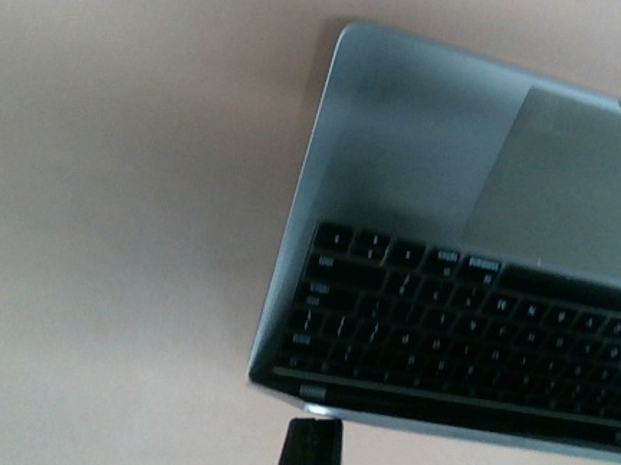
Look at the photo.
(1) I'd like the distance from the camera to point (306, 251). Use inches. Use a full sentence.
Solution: From where the picture was taken, point (306, 251) is about 10.9in away.
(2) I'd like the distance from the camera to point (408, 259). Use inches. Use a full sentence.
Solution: From where the picture was taken, point (408, 259) is about 11.0in away.
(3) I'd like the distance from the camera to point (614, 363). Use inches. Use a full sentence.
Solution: From where the picture was taken, point (614, 363) is about 12.8in away.
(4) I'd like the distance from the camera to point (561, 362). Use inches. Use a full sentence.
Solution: From where the picture was taken, point (561, 362) is about 12.7in away.
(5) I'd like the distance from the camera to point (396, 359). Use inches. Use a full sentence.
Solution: From where the picture was taken, point (396, 359) is about 12.5in away.
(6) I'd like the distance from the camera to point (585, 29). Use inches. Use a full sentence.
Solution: From where the picture was taken, point (585, 29) is about 8.8in away.
